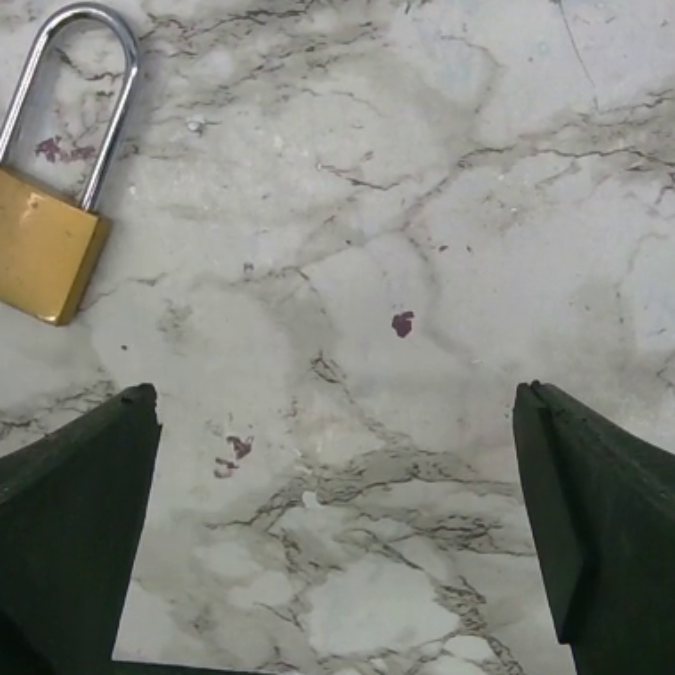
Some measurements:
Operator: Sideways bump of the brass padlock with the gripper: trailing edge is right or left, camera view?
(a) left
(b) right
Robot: b
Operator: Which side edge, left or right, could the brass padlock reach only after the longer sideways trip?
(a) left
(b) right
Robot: b
